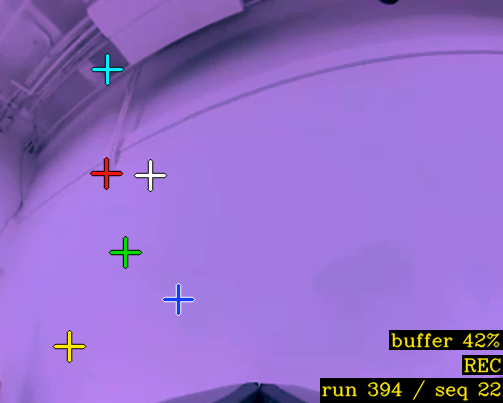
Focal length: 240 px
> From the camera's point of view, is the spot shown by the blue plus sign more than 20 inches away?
yes
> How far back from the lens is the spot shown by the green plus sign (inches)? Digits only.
37.0
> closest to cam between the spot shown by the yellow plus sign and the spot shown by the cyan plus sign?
spot shown by the yellow plus sign
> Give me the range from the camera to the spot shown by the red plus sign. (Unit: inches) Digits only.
54.8
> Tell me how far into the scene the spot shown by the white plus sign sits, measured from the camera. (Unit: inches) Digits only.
45.1
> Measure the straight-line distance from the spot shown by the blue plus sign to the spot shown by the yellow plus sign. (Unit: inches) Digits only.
26.7
